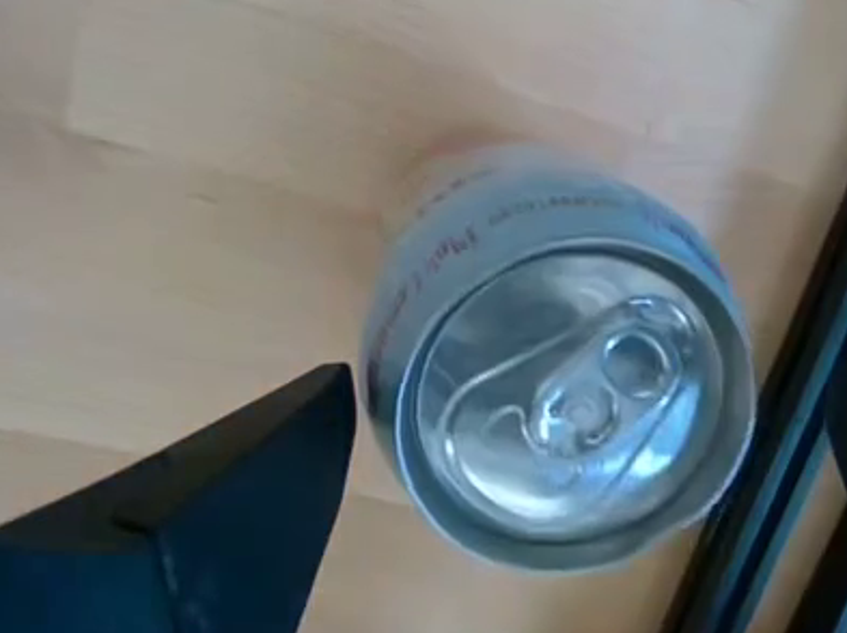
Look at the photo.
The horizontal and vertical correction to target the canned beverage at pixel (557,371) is 6 millimeters to the left and 3 millimeters up.
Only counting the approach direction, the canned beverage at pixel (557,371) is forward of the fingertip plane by 6 millimeters.
